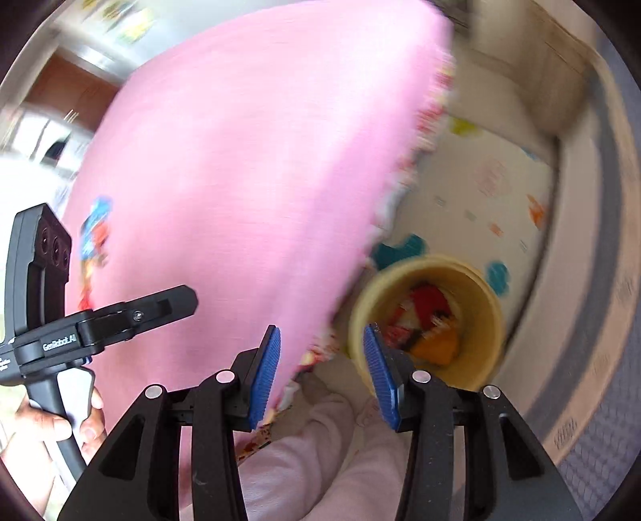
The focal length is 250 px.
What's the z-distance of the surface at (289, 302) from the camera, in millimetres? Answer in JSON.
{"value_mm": 316}
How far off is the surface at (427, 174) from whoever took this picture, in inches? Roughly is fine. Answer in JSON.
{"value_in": 26}
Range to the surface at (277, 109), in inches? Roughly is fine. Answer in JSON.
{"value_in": 10}
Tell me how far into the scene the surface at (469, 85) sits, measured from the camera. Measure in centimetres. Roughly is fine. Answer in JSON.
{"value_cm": 62}
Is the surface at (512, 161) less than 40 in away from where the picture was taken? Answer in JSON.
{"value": true}
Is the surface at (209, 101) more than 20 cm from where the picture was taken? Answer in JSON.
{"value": true}
